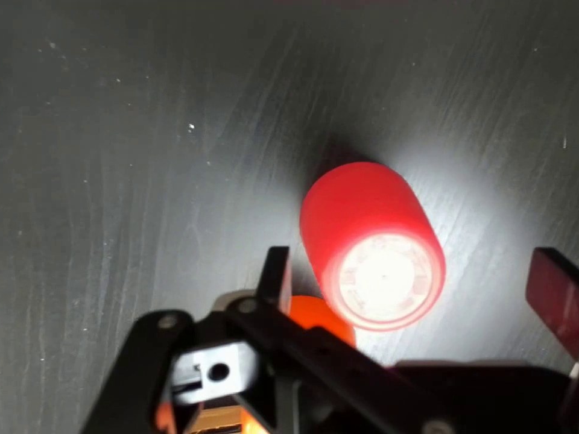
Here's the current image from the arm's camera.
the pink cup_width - 57 millimeters
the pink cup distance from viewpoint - 203 millimeters
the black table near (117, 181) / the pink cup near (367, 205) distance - 152 millimeters
